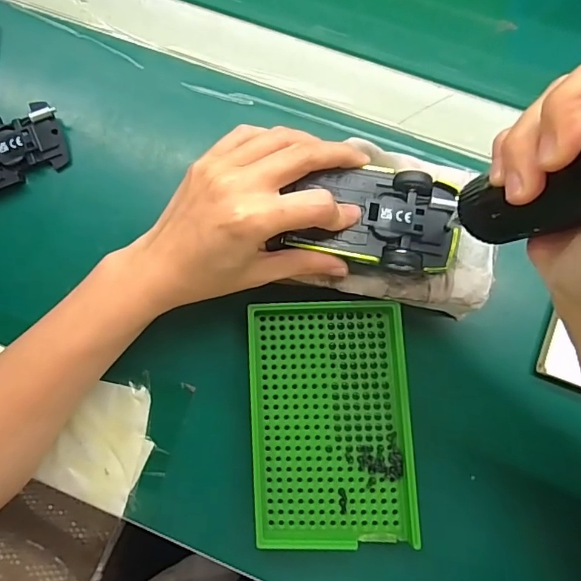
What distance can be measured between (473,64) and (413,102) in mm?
47

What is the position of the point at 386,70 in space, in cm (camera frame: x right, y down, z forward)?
(6.4, -15.5, 33.2)

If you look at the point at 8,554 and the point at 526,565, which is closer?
the point at 526,565

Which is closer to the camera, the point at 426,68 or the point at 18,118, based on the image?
the point at 18,118

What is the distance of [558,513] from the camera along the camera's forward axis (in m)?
0.307

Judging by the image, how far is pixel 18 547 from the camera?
50.0 centimetres

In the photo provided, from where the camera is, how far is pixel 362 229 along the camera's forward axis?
0.868ft

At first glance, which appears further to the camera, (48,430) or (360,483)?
(360,483)

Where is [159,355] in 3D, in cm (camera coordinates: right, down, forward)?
(-8.7, 4.1, 29.7)

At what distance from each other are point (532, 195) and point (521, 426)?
0.624 ft

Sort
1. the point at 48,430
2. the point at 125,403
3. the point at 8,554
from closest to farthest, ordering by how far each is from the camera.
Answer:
the point at 48,430 < the point at 125,403 < the point at 8,554

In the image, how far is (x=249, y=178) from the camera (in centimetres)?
23.4

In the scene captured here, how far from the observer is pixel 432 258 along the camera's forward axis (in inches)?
10.74

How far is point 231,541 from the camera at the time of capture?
0.981 ft

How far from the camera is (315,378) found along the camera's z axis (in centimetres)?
29.6

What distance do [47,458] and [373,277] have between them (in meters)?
0.229

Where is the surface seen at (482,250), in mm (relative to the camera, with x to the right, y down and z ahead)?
(106, -25, 289)

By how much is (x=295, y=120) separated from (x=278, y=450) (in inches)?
8.49

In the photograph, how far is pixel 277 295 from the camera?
11.60 inches

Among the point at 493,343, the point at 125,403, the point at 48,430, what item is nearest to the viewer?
the point at 48,430

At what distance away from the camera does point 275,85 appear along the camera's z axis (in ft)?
1.056

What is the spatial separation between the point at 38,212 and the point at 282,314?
187mm

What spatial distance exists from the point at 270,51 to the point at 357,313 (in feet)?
0.633
